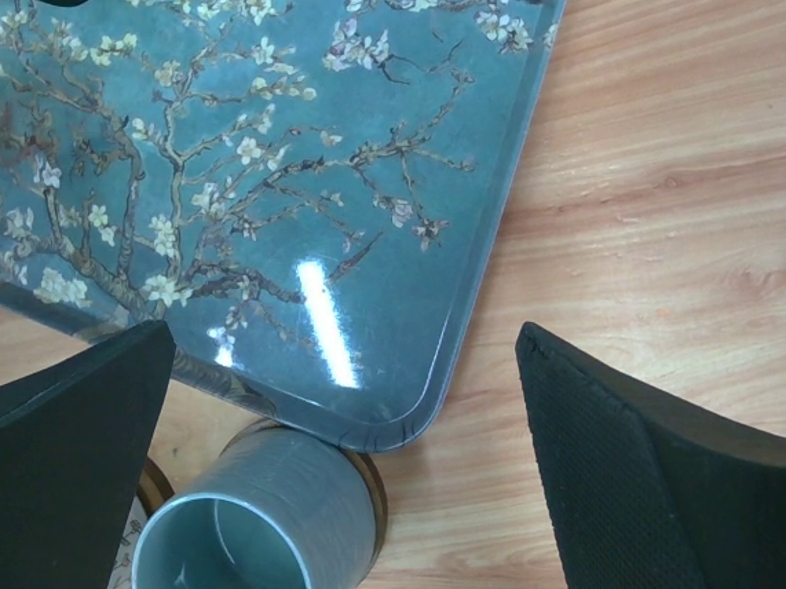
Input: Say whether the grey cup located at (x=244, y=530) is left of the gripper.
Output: Yes.
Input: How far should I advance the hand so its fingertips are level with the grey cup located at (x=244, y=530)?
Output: 18 millimetres.
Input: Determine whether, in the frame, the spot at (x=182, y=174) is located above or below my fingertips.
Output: Above.
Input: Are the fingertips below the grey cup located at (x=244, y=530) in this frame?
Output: No.
